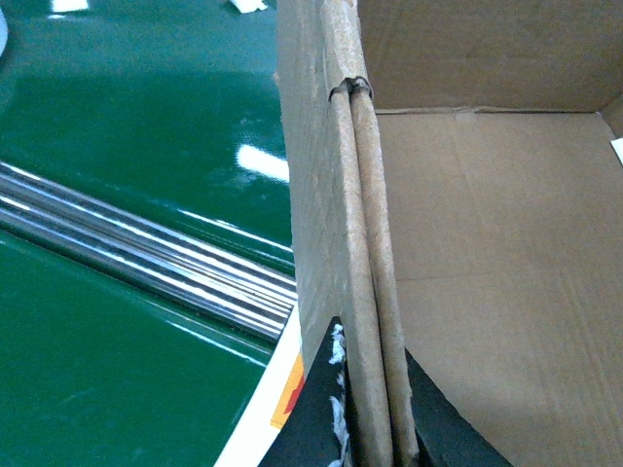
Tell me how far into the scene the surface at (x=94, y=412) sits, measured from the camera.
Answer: 32.9 centimetres
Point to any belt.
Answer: (x=108, y=390)
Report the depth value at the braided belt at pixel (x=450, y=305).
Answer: I can't spot any braided belt.
